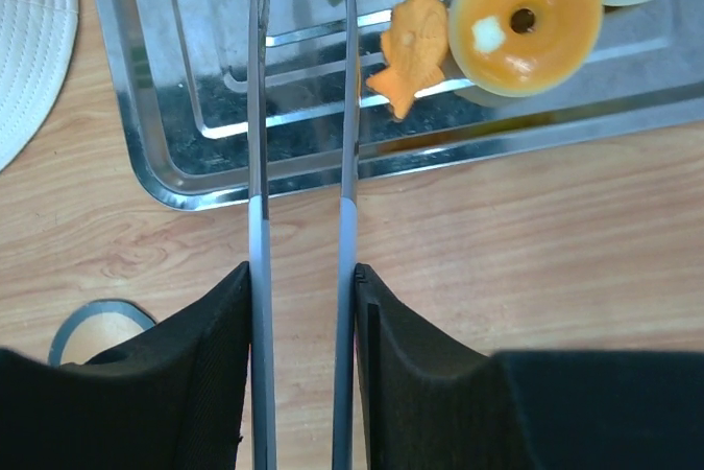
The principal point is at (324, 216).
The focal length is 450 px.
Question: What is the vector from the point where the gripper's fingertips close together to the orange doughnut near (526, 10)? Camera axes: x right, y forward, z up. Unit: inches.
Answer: 4.1, 2.6, 4.7

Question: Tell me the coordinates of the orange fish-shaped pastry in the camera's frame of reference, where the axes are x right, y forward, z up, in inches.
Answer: 1.9, 9.1, 3.6

